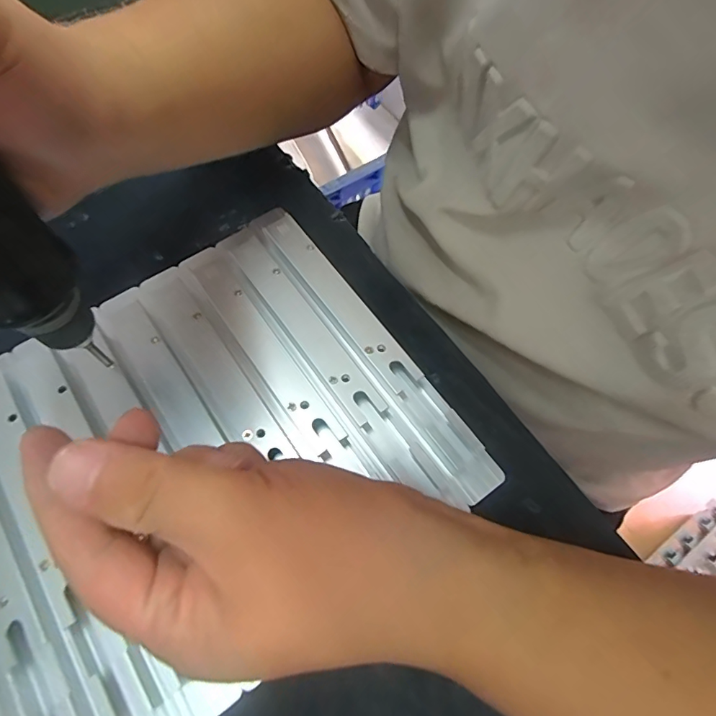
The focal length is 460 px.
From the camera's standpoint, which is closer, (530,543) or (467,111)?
(530,543)

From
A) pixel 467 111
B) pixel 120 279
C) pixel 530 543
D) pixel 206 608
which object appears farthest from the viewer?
pixel 120 279

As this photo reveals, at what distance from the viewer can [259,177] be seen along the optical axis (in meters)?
0.319

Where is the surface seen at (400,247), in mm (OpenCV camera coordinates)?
(30, -78, 329)

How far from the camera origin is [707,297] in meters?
0.176

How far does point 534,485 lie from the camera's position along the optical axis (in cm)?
23.6

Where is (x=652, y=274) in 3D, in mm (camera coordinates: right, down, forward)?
(127, -36, 200)

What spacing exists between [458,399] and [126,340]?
18.9 centimetres

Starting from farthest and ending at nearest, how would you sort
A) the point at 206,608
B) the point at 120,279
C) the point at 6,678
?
the point at 120,279 > the point at 6,678 > the point at 206,608

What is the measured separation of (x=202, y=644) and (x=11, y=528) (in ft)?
0.467

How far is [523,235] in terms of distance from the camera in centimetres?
25.1

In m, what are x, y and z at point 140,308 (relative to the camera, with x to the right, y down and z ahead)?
(-0.126, -0.028, 0.266)

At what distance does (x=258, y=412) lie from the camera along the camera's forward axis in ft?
0.859

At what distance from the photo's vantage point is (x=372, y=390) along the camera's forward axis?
0.842ft

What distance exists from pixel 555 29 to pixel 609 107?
3.6 centimetres

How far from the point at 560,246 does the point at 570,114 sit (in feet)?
0.214

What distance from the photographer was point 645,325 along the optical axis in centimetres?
20.1

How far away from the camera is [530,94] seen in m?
0.197

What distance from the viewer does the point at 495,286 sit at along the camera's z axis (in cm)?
25.9

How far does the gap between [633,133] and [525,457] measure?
15.5cm

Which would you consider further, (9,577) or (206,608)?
(9,577)

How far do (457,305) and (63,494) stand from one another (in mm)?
214

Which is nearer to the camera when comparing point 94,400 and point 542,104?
point 542,104
